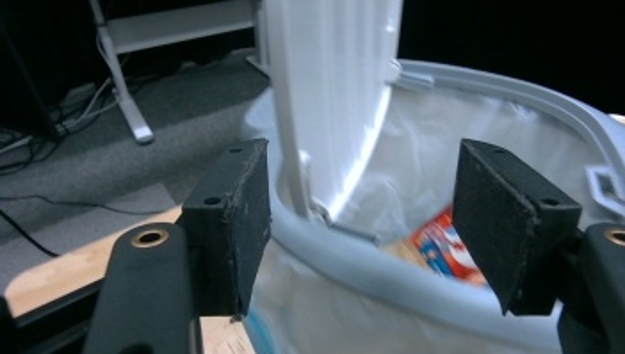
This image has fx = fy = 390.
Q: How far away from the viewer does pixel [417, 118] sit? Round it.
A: About 0.3 meters.
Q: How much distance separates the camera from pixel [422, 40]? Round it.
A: About 1.4 meters.
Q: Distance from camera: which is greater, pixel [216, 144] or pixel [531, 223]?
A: Pixel [216, 144].
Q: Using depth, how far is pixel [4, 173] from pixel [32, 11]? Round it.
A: About 0.7 meters.
